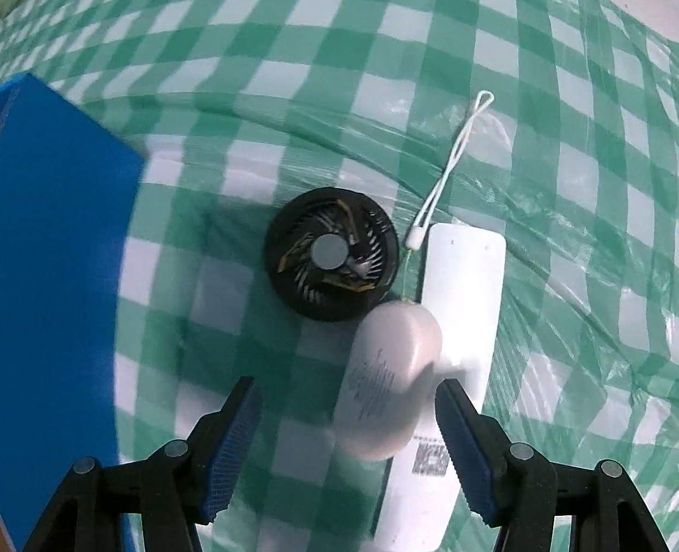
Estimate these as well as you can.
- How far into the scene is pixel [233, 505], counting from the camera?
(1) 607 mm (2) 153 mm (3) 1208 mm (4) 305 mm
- (2) 153 mm
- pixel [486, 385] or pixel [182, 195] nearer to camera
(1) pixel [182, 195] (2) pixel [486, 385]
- (2) pixel [486, 385]
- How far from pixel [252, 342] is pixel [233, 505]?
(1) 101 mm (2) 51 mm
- (1) 101 mm
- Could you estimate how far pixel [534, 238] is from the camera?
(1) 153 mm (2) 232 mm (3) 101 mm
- (1) 153 mm
